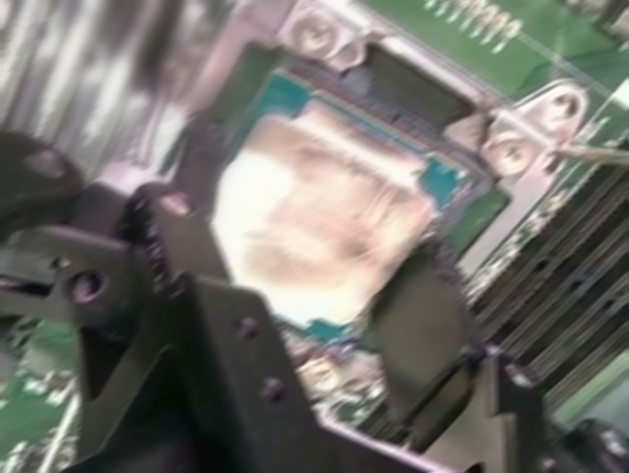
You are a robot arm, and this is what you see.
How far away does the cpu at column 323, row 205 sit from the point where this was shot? 14.7 cm
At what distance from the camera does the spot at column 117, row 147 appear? 14.6 cm
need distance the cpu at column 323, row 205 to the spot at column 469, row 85 3.7 cm
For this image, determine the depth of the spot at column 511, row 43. 13.8 cm
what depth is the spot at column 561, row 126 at 14.6 cm
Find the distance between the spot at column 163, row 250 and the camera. 9.8 cm
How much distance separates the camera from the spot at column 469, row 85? 13.9 cm
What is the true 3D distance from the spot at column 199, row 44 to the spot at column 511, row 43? 6.0 cm
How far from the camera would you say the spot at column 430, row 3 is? 13.4 cm
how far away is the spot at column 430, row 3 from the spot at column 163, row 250 7.2 cm
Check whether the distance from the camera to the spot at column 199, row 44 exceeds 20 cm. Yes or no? no
